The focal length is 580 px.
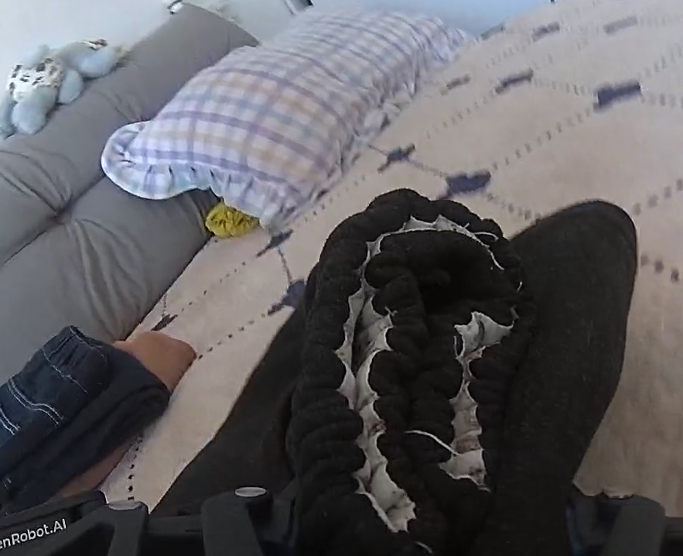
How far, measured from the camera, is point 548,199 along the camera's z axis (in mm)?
436

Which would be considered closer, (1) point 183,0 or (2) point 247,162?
(2) point 247,162

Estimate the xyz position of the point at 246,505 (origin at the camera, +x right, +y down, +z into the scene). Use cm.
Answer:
(-1.7, 3.7, 9.0)

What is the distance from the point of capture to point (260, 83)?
864 millimetres

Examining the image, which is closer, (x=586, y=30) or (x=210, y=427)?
(x=210, y=427)

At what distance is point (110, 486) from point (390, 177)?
472 mm

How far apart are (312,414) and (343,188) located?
682 mm

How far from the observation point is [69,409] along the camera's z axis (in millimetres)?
469

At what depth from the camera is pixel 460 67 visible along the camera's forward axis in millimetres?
1021

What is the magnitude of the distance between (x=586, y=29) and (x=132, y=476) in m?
0.87

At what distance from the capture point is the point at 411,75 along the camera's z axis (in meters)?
1.04

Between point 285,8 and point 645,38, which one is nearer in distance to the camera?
point 645,38

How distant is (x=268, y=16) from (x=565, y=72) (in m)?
1.28

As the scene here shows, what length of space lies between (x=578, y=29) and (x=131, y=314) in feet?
2.75

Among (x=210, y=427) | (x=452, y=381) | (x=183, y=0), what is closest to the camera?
(x=452, y=381)

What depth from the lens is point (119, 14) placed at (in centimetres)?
126.6

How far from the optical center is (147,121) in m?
0.99

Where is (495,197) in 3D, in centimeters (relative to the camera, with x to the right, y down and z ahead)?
(13.5, -7.3, 49.5)

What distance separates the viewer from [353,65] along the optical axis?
37.74 inches

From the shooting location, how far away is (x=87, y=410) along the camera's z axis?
48.0 cm

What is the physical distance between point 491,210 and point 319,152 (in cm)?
40.8

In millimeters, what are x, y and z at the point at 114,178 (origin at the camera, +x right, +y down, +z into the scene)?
(-390, -173, 924)

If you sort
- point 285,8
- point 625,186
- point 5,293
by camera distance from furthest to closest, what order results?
point 285,8
point 5,293
point 625,186
